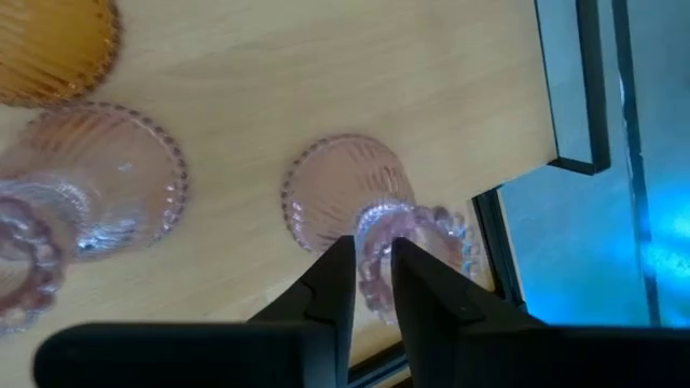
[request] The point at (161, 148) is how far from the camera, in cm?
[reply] 16.0 cm.
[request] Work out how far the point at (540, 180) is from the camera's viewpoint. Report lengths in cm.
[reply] 139.7 cm.
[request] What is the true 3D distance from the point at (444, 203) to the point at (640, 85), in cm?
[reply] 174.0 cm.
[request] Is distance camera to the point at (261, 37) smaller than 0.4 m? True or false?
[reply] True.
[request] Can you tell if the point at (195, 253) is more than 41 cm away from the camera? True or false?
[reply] False.
